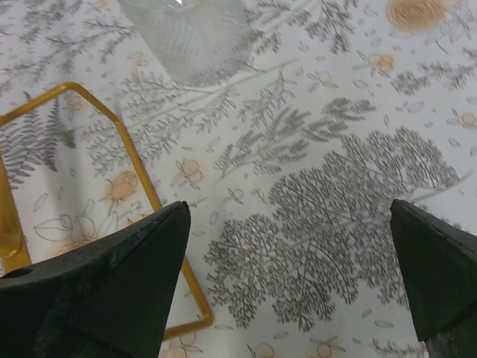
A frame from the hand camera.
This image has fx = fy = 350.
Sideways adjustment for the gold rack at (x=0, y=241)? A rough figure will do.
Left 0.13 m.
